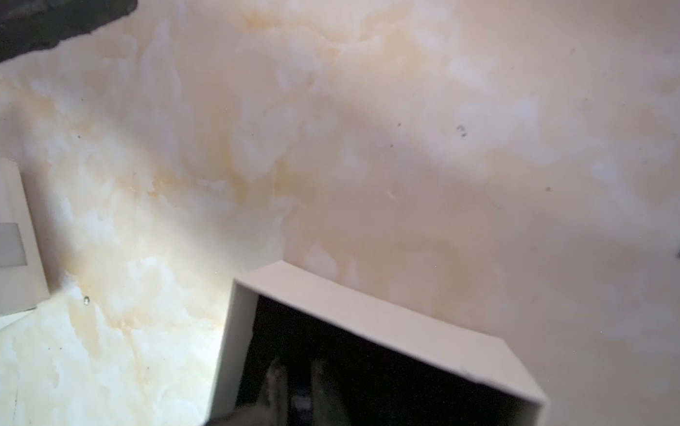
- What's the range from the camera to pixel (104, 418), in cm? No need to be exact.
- approximately 13 centimeters
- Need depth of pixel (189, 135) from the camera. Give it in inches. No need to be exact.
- approximately 5 inches
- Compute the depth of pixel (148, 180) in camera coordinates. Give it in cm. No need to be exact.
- approximately 13 centimeters
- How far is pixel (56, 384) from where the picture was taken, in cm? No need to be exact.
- approximately 14 centimeters
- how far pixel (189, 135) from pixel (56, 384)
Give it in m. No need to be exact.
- approximately 0.13 meters
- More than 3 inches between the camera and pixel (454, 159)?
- yes
